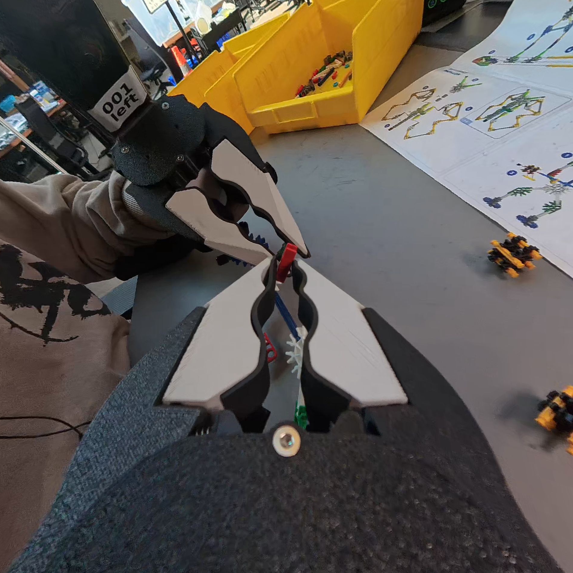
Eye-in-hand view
(1) If I'm looking through this camera, how far away is the surface at column 18, row 231?
(A) 56 centimeters
(B) 109 centimeters
(C) 29 centimeters
Solution: (C)
(2) If I'm looking through this camera, how far away is the surface at column 497, row 87?
(A) 49 centimeters
(B) 86 centimeters
(C) 16 centimeters
(D) 27 centimeters
Solution: (D)
(3) If I'm looking through this camera, how far away is the surface at column 29, row 481?
(A) 18 centimeters
(B) 10 centimeters
Solution: (A)
